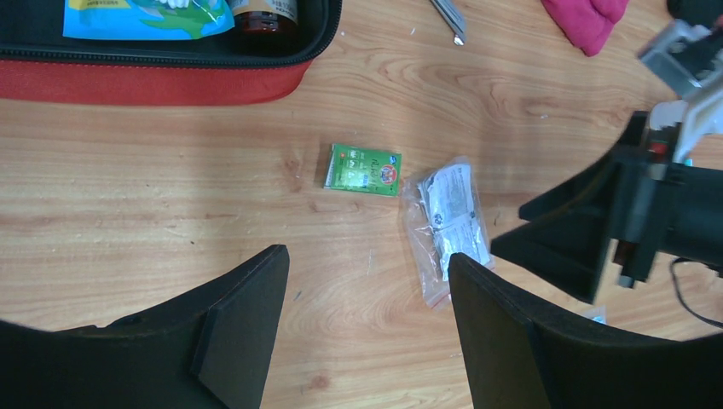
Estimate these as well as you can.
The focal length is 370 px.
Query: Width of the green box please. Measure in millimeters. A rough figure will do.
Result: approx. 33 mm
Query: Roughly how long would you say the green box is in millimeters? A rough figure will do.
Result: approx. 58 mm
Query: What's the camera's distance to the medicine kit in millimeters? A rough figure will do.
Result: approx. 196 mm
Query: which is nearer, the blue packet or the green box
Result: the blue packet
